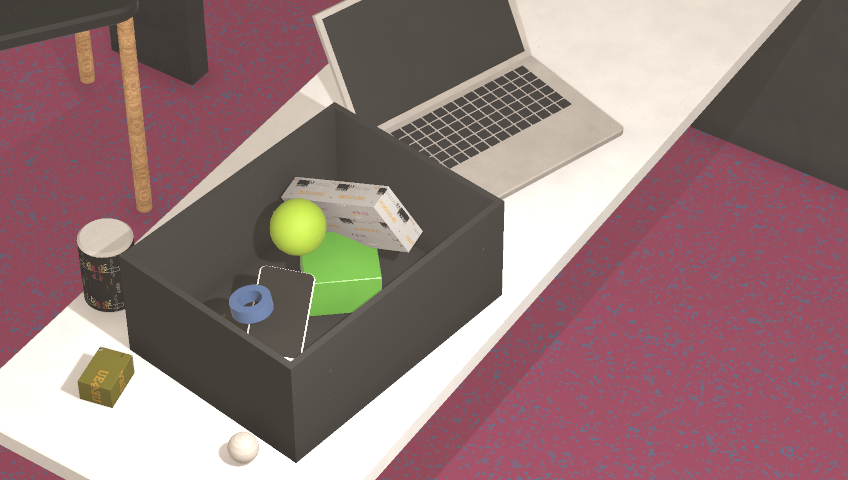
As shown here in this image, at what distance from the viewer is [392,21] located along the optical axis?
11.868 ft

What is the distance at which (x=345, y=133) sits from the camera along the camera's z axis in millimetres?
3434

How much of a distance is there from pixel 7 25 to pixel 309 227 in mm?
1045

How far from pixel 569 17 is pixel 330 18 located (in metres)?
0.442

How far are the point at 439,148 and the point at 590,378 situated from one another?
0.752 metres

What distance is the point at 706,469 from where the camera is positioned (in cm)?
406.1

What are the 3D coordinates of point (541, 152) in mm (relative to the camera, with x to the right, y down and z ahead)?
(166, -124, 3591)

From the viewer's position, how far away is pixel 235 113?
15.411 feet

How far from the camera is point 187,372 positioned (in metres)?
3.253

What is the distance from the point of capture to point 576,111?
143.93 inches

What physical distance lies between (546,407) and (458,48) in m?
0.746

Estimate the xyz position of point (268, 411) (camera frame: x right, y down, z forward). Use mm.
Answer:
(-193, 213, 3161)

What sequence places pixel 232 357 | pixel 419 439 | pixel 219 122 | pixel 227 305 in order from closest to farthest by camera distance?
pixel 232 357 < pixel 227 305 < pixel 419 439 < pixel 219 122

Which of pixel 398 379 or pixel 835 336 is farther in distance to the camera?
pixel 835 336

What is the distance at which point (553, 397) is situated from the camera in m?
4.175

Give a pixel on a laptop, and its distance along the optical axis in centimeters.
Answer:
(460, 88), 368.9 centimeters

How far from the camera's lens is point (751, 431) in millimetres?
4120

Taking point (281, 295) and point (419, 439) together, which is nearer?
point (281, 295)
